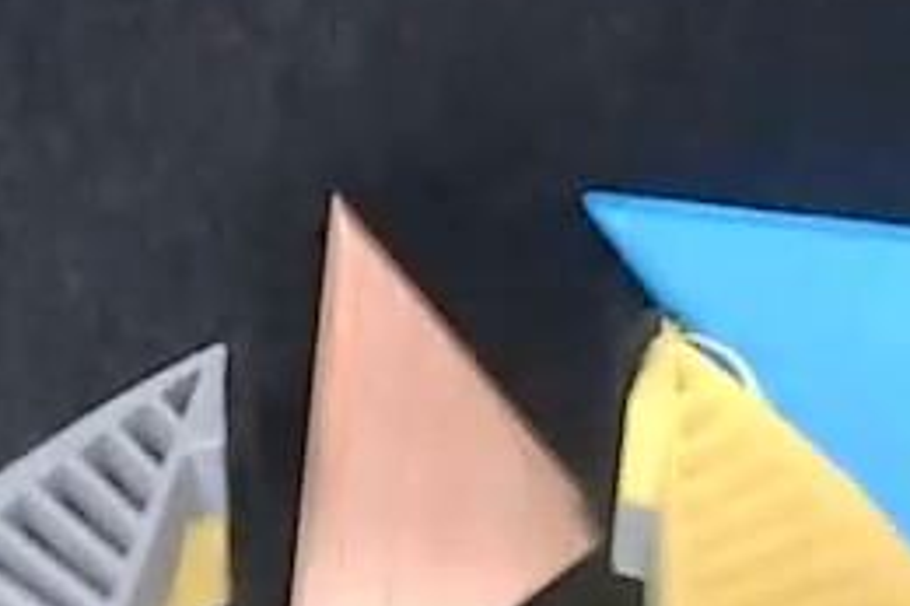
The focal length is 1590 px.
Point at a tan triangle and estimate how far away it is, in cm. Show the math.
Pixel: (418, 509)
Edge pixels: (304, 487), (589, 515)
Span in the image = √((589 − 304)² + (515 − 487)²) = 286 px
Actual span ≈ 2.2 cm
Distance = focal length × actual span / span in the image = 1590 × 2.2 / 286 = 12.2 cm
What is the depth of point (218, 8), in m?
0.12
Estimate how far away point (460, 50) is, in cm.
12.2
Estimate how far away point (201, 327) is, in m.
0.13
